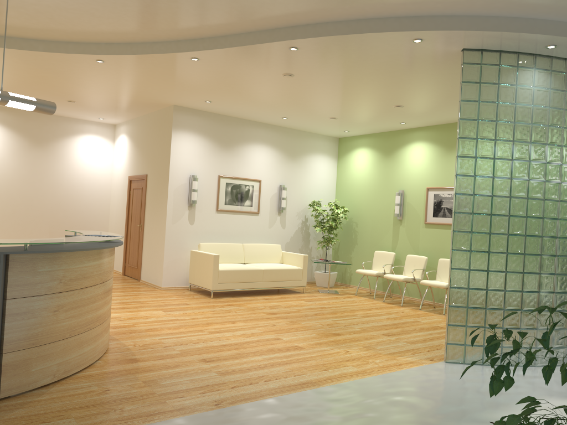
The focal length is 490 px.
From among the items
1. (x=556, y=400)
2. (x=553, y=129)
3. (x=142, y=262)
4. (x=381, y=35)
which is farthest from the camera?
(x=142, y=262)

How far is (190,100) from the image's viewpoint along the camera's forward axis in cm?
845

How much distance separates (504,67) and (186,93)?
4814 millimetres

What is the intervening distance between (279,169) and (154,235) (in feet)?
9.54

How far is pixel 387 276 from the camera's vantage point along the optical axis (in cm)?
898

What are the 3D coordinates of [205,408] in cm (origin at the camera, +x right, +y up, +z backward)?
(-58, -144, -361)

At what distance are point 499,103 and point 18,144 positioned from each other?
9.28m

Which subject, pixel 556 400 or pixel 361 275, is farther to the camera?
pixel 361 275

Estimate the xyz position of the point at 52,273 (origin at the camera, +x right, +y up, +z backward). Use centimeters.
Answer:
(-180, -48, -383)

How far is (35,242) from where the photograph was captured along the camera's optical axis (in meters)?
3.69

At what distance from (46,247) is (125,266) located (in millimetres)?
6653

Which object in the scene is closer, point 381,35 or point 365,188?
point 381,35

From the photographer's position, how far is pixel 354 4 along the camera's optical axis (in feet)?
15.3

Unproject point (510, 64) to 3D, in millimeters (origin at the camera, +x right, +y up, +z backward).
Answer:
(2426, 1581, -5241)

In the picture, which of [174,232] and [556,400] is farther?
[174,232]

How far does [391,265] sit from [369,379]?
5.34m

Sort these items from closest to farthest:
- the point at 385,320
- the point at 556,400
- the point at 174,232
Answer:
the point at 556,400 → the point at 385,320 → the point at 174,232

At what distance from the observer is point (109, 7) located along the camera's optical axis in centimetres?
509

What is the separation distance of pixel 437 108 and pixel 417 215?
230cm

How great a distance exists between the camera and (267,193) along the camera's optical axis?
10.2m

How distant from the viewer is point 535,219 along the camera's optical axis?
5.27 m

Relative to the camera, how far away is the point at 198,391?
3937 mm

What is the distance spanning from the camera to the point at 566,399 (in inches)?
169
